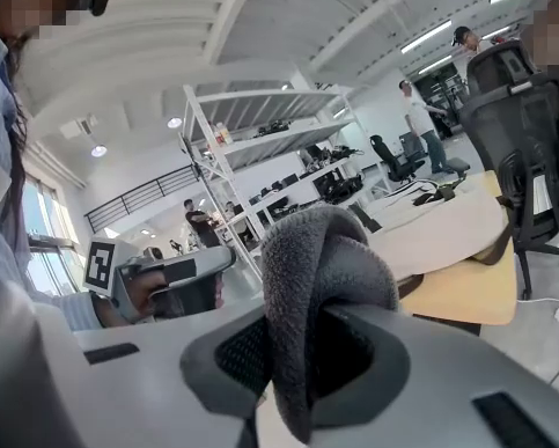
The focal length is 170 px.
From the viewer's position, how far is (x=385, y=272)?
9.0 cm

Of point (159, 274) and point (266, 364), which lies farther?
point (159, 274)

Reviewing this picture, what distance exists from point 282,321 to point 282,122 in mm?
1502

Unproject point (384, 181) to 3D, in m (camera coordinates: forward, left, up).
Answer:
(2.132, -1.464, 0.588)

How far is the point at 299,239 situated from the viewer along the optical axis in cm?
8.0

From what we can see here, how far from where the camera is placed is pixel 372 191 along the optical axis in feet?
9.074

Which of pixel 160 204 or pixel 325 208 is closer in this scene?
pixel 325 208

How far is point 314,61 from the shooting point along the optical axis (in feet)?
7.695

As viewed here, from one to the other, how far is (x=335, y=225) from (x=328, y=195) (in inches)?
71.57

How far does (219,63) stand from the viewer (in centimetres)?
157.1

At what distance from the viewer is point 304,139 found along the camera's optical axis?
6.034 ft

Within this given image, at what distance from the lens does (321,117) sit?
238.5 cm

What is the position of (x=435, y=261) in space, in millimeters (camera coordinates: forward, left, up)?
(265, -304, -79)

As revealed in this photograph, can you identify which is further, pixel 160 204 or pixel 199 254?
pixel 160 204

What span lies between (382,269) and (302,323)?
54 millimetres

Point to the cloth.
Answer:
[317,267]

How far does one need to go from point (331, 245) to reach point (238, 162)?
1578 millimetres

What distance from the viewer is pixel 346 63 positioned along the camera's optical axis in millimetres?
2733
